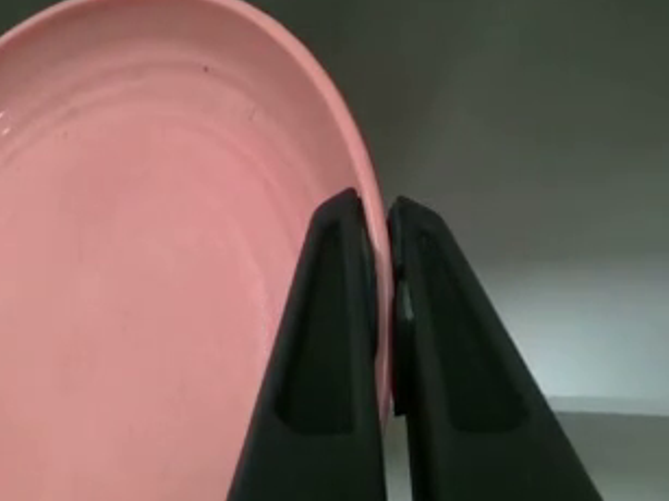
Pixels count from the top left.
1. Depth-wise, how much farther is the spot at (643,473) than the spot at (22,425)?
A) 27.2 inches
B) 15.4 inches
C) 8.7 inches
B
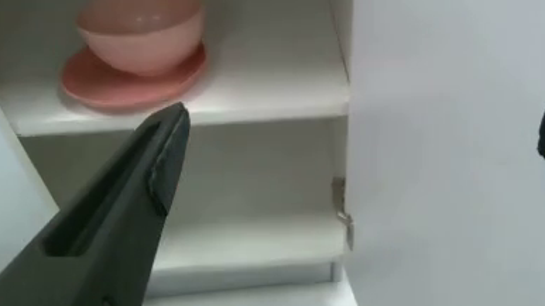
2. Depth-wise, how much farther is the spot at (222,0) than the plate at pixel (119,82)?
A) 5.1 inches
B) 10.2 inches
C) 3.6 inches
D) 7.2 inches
A
